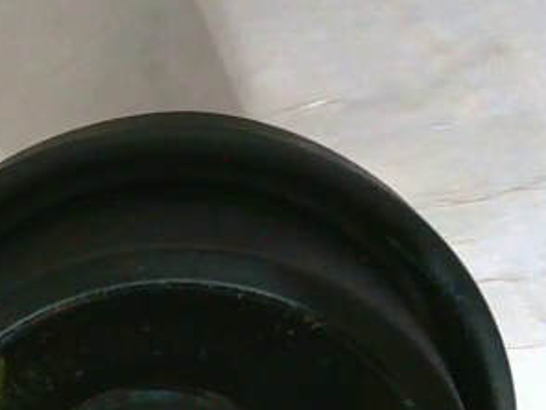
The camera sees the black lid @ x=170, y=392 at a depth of 7.8 centimetres.
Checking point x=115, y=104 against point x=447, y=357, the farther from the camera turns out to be point x=115, y=104.
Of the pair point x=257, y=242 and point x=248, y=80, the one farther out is point x=248, y=80.
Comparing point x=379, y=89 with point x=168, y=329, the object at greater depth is point x=379, y=89.
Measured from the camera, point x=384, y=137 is 20.1 centimetres away.
